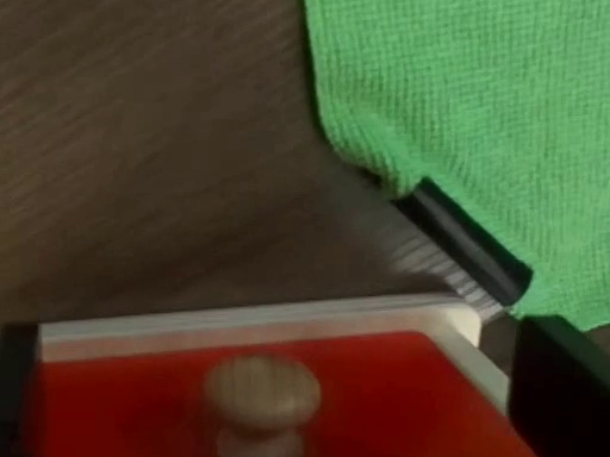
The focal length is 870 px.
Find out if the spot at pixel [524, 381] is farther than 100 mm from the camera yes
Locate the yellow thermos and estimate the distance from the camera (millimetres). no yellow thermos in this image
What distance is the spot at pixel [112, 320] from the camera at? around 227 mm
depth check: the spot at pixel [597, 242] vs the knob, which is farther the spot at pixel [597, 242]
